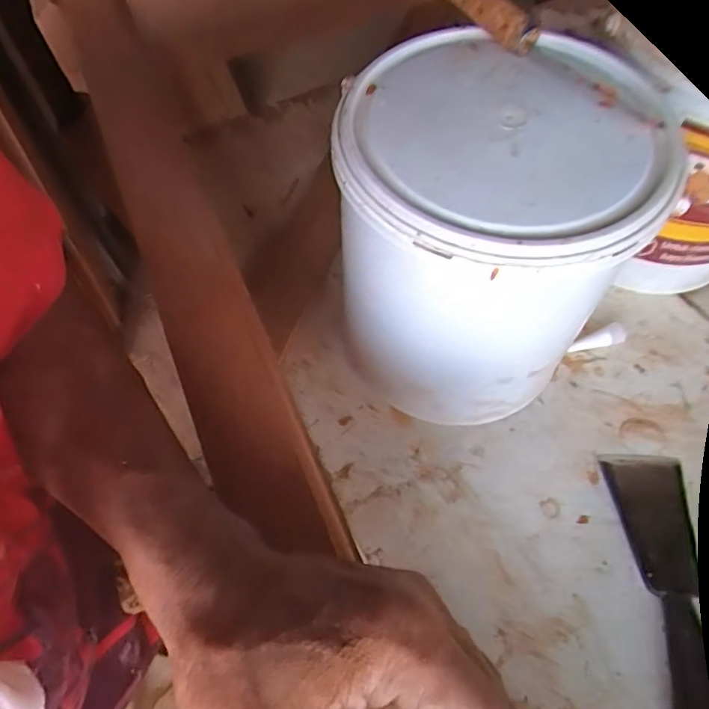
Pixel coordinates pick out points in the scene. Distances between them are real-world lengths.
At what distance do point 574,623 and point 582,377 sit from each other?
0.589 ft

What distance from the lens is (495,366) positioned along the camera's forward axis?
337 millimetres

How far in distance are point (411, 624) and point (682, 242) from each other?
1.215 feet

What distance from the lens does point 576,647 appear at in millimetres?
336

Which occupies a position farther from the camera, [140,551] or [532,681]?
[532,681]

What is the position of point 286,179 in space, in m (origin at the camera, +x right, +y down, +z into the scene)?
(-0.066, -0.170, 0.537)

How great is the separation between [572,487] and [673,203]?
0.205m

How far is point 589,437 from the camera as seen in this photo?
1.330ft

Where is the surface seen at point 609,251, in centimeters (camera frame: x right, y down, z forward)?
(11.7, -4.7, 25.2)

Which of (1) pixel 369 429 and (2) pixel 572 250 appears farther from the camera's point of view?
(1) pixel 369 429

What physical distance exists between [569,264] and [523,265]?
0.071ft

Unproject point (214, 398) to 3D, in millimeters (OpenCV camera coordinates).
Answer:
(-75, 24, 297)

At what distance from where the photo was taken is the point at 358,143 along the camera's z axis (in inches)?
11.09

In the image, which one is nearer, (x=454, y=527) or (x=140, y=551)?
(x=140, y=551)

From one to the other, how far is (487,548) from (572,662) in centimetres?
7.8

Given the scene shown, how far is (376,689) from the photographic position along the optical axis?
17.2cm

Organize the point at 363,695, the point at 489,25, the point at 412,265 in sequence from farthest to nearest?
the point at 489,25
the point at 412,265
the point at 363,695

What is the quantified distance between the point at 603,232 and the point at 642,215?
0.023 meters

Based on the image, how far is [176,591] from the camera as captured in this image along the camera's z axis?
200 millimetres

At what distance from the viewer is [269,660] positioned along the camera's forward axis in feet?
0.571

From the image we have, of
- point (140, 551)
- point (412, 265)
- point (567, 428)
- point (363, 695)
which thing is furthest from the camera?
point (567, 428)

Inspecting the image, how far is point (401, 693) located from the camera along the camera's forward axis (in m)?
0.170

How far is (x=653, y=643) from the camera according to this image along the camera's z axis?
13.23 inches
